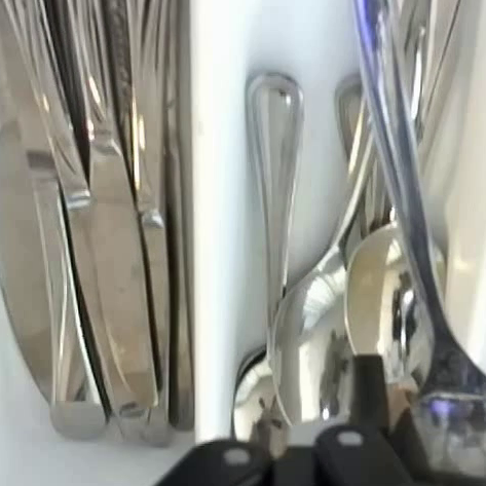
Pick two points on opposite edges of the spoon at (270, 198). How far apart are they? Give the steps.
True size ≈ 13.0 cm
Edge pixels: (261, 424), (276, 74)
Size in pixels = √((276 − 261)² + (424 − 74)²) = 350 px
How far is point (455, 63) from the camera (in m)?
0.243
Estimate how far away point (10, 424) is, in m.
0.306
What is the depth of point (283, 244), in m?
0.272
